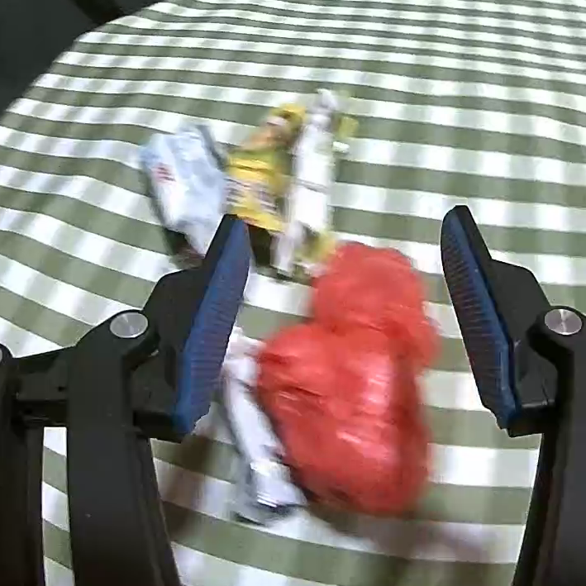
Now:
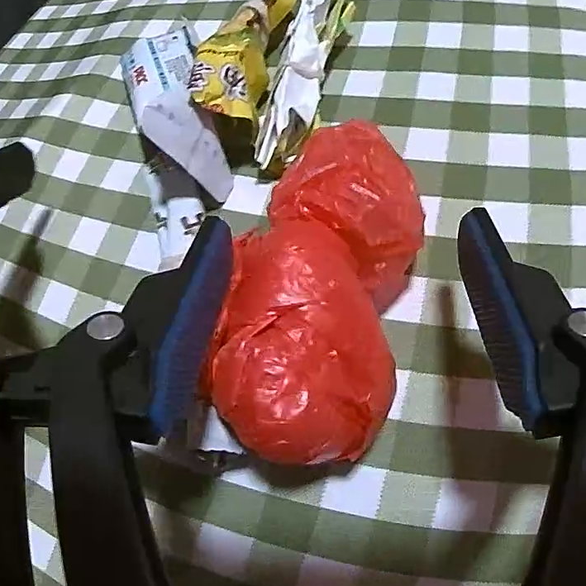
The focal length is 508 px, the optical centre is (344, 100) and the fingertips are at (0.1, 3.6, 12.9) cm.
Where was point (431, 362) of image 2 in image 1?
[437, 435]
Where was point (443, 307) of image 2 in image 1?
[448, 393]
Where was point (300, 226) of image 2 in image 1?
[317, 321]
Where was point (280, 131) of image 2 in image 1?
[295, 239]
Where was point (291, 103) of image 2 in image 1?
[303, 214]
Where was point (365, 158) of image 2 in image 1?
[375, 270]
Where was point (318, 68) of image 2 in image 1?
[326, 182]
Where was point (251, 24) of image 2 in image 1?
[273, 141]
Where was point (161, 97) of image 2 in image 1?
[188, 199]
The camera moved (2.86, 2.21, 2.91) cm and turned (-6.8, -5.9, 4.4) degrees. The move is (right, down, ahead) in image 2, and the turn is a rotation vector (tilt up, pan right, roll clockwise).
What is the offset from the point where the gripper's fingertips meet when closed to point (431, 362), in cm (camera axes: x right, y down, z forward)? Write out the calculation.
Same point in image 1: (437, 435)
Lens distortion: too large to triangulate
Depth by eye: about 12.2 cm
Right of the camera: about 2.3 cm
Down from the camera: about 7.0 cm
From the fingertips = (right, down, depth) - fingertips = (2.3, 7.0, 12.2) - (0.1, 3.6, 12.9) = (2.2, 3.4, -0.7) cm
Is that point where the fingertips would close? no
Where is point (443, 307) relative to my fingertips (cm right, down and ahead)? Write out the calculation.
Same point in image 1: (448, 393)
Lens distortion: too large to triangulate
Depth by eye: about 13.2 cm
Right of the camera: about 2.8 cm
Down from the camera: about 5.8 cm
From the fingertips = (right, down, depth) - fingertips = (2.8, 5.8, 13.2) - (0.1, 3.6, 12.9) = (2.7, 2.2, 0.3) cm
Is that point where the fingertips would close? no
